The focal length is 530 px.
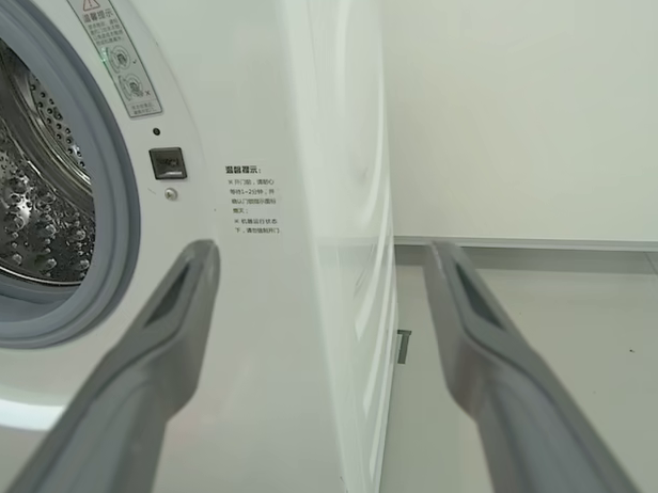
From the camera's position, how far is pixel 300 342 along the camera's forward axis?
0.362 metres

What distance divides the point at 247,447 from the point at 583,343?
630 mm

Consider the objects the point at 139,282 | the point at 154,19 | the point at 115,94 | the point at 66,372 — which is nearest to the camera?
the point at 154,19

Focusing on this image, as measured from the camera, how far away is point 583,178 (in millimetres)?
903

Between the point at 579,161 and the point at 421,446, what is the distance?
1.770ft

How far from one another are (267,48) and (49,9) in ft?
0.471

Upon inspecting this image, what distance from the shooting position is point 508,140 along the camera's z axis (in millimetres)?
892

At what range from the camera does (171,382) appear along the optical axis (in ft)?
0.269

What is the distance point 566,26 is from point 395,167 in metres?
0.338

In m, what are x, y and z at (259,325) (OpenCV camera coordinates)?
(-0.051, 0.054, 0.360)

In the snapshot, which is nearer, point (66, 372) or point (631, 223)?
point (66, 372)

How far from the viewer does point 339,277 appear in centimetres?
38.2

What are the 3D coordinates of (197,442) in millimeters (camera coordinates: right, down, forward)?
(-113, 164, 431)

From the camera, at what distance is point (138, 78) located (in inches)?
12.23

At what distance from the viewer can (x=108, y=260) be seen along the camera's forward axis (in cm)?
37.4

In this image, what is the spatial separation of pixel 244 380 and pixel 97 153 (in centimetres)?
19.2

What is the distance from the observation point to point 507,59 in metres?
0.835

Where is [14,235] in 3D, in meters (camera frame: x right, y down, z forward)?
(-0.399, -0.015, 0.631)

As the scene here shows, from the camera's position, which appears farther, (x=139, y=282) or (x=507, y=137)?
(x=507, y=137)

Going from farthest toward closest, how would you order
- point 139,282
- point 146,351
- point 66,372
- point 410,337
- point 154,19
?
point 410,337 > point 66,372 > point 139,282 > point 154,19 > point 146,351

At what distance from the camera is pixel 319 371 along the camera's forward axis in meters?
0.372

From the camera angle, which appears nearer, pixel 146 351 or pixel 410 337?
pixel 146 351
